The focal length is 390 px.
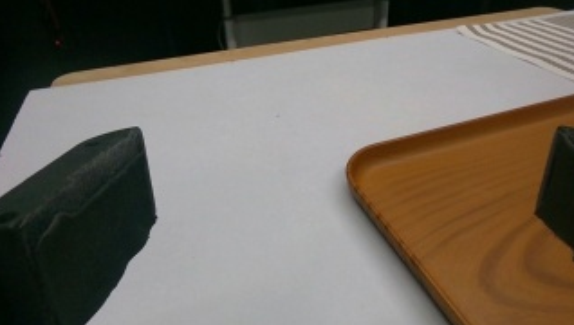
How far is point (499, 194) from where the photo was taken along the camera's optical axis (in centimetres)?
22.8

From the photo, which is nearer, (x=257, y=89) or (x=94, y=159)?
(x=94, y=159)

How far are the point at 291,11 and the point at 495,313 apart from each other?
1660 millimetres

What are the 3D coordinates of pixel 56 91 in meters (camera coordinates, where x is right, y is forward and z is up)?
(-0.224, 0.398, 0.070)

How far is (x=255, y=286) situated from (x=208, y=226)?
5.2cm

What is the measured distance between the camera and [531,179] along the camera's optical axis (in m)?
0.238

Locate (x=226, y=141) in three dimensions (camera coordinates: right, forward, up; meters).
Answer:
(-0.045, 0.302, 0.016)

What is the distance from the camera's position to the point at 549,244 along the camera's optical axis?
7.61 inches

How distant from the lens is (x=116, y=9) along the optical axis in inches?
59.20

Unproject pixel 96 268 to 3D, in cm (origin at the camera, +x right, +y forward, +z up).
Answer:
(-3.4, 7.4, -1.9)

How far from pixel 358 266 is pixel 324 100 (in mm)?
192

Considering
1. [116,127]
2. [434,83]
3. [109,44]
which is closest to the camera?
[116,127]

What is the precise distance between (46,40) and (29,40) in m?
0.048

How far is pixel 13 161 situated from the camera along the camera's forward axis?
0.295 m

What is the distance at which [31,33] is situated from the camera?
4.520ft

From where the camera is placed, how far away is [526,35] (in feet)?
1.592

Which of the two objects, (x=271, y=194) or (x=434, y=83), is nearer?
(x=271, y=194)

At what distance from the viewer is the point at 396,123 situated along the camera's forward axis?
311 mm

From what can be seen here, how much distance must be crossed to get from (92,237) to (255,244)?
0.144m

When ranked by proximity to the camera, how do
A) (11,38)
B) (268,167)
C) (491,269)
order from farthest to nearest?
(11,38), (268,167), (491,269)

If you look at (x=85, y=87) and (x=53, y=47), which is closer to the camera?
(x=85, y=87)

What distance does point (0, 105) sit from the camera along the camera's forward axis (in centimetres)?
138.0
